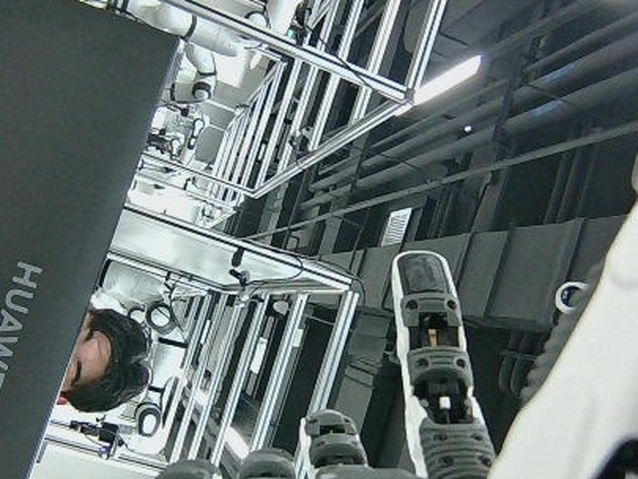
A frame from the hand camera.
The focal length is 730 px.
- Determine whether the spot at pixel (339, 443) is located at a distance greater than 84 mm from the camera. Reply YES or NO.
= YES
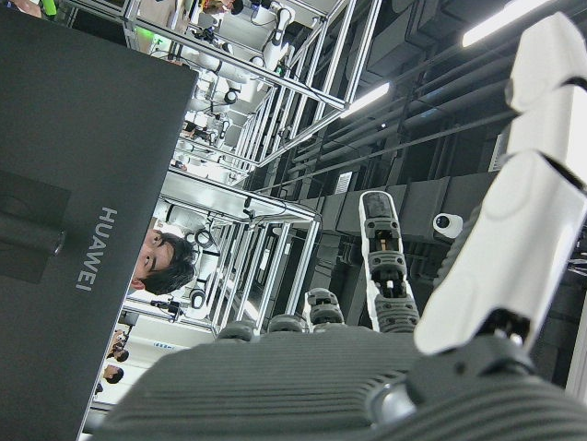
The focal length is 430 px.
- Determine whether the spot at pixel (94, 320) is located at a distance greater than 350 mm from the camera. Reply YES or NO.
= YES
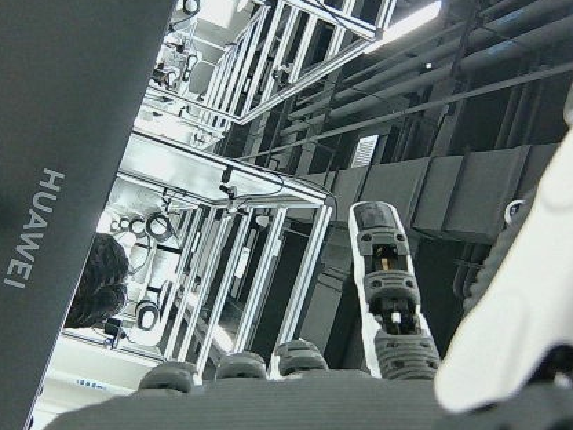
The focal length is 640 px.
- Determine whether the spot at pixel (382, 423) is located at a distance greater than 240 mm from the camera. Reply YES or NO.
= NO
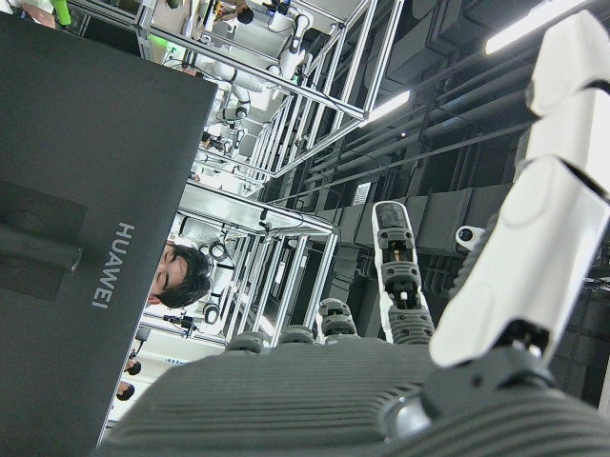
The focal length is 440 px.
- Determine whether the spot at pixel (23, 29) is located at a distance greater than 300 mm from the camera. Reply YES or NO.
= YES
